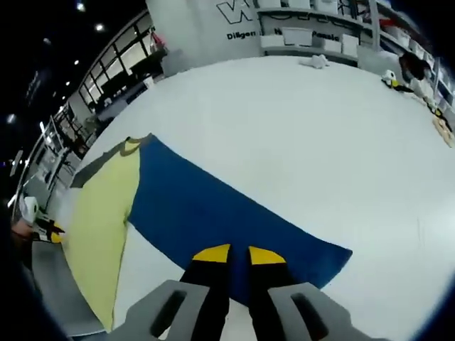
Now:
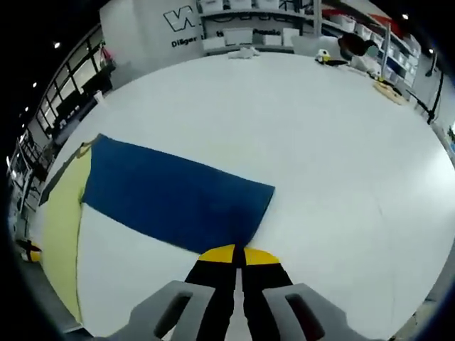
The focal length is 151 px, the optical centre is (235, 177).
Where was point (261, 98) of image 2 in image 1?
[351, 136]
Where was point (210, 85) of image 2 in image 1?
[289, 100]
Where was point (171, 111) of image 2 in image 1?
[248, 129]
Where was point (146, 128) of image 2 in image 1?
[216, 146]
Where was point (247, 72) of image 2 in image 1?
[325, 89]
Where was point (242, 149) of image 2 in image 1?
[337, 214]
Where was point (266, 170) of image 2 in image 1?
[355, 244]
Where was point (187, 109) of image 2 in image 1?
[268, 131]
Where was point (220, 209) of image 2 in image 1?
hidden
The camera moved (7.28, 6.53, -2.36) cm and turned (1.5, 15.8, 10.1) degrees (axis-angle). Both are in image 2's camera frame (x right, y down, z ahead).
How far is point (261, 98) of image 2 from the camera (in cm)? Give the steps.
Same point in image 1: (351, 136)
Lens distortion: too large to triangulate
Estimated depth ≈ 27.4 cm
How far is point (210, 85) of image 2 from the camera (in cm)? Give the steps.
Same point in image 1: (289, 100)
Lens distortion: too large to triangulate
Estimated depth ≈ 34.6 cm
